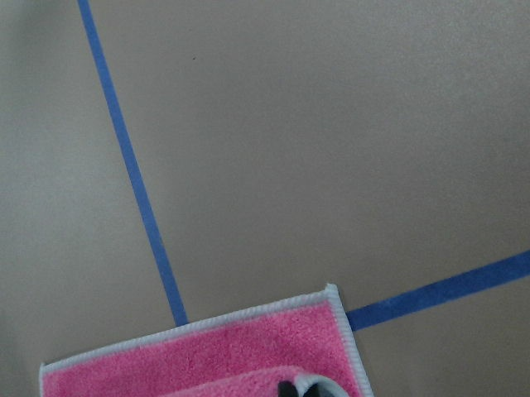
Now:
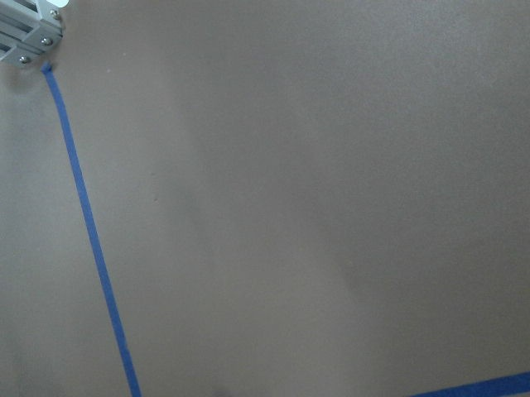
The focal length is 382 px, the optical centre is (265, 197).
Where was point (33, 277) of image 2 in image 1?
[45, 185]
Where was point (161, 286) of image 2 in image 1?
[203, 164]
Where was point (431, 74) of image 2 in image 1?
out of view
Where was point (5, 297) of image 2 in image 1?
[12, 215]
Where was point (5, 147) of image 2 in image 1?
[13, 46]
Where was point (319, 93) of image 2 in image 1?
out of view
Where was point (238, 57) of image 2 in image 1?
out of view
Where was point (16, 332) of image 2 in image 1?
[25, 253]
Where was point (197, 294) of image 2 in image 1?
[251, 164]
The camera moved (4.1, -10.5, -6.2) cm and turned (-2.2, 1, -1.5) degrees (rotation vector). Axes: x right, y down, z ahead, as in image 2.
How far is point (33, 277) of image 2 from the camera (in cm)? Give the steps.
Same point in image 1: (45, 185)
Lens distortion: small
With the camera's turn undone = (45, 185) rotated by (2.2, -1, 1.5) degrees = (36, 164)
Disparity in y = 164 - 277 = -113 px
Pixels from centre = 164 - 197 = -33 px
Depth = (focal length · move down - pixels from centre · move ahead) / disparity = (382 · (-10.5) - (-33) · (-6.2)) / (-113) = (-4011 - 204.6) / (-113) = -4215.6 / (-113) = 37.3 cm
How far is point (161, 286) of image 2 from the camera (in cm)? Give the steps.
Same point in image 1: (203, 164)
Lens distortion: small
With the camera's turn undone = (203, 164) rotated by (2.2, -1, 1.5) degrees = (197, 147)
Disparity in y = 147 - 286 = -139 px
Pixels from centre = 147 - 197 = -50 px
Depth = (focal length · move down - pixels from centre · move ahead) / disparity = (382 · (-10.5) - (-50) · (-6.2)) / (-139) = (-4011 - 310) / (-139) = -4321 / (-139) = 31.1 cm
